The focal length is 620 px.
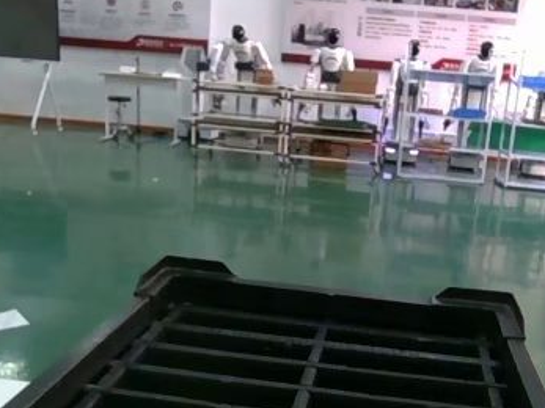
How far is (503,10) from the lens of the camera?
20.309ft

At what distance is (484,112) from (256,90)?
222.3 cm

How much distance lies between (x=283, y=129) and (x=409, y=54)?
1.53 metres

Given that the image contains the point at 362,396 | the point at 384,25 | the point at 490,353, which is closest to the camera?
the point at 362,396

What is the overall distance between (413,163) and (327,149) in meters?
0.89

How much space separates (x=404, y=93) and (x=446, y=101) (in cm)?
43.3

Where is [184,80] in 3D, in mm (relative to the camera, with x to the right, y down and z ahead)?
(-927, -1303, 6835)

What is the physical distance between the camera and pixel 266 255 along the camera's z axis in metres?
3.60

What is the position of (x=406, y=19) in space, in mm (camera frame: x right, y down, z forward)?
(1371, -1877, 6399)

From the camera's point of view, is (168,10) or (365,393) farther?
(168,10)

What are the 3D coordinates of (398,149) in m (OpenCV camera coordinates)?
(1.255, -0.535, 6.142)

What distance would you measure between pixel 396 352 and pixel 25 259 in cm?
317.6

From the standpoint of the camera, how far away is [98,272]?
3193mm

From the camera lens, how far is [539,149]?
570.8 cm

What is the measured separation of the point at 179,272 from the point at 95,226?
3559 millimetres

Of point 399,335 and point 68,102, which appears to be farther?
point 68,102

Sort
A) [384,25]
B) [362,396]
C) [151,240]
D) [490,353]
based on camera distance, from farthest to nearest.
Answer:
1. [384,25]
2. [151,240]
3. [490,353]
4. [362,396]

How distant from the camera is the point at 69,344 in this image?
2.38 metres

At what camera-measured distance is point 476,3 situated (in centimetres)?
623.7

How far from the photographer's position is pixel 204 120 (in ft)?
21.23

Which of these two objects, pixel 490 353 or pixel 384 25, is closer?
pixel 490 353

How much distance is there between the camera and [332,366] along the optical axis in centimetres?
46.7

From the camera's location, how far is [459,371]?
0.47 metres
